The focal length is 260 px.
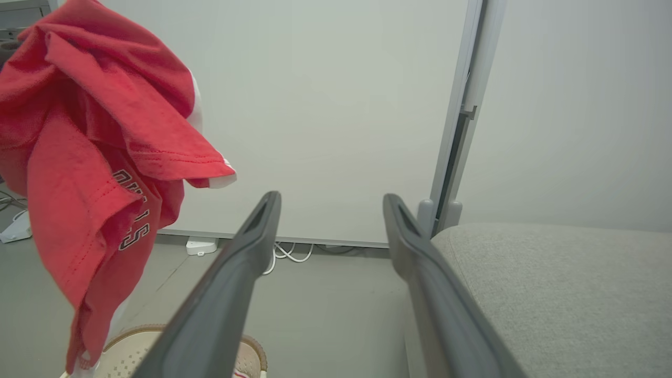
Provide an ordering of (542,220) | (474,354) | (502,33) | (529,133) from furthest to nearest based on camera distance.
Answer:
(542,220) → (529,133) → (502,33) → (474,354)

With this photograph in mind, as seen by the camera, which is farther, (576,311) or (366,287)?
(366,287)

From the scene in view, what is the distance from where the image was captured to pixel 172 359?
0.050m

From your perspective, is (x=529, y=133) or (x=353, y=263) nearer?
(x=529, y=133)

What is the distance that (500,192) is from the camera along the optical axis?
2.294ft

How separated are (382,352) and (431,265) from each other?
62.4 centimetres

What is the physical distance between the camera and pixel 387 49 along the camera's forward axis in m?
0.572

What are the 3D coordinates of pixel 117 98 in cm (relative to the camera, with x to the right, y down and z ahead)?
(-12.5, -5.1, 14.4)

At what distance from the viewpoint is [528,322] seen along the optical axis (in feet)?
0.837

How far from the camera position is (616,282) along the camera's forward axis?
28.3 centimetres

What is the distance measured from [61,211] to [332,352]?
58.5 centimetres

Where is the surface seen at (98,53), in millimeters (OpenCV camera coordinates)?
(-139, -79, 145)

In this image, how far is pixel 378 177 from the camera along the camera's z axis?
2.321ft

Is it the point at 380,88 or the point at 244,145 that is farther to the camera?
the point at 244,145

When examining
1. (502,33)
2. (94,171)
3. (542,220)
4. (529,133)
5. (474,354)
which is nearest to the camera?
(474,354)

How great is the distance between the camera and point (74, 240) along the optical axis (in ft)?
0.462

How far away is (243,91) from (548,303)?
2.260 feet

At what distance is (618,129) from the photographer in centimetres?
59.2

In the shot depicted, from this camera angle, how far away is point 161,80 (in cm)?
17.1

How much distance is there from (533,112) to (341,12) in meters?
0.505

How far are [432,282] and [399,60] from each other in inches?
24.14

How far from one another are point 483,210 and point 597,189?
0.304 meters

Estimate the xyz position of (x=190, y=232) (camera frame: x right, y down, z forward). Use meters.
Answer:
(-0.473, 0.147, 0.840)
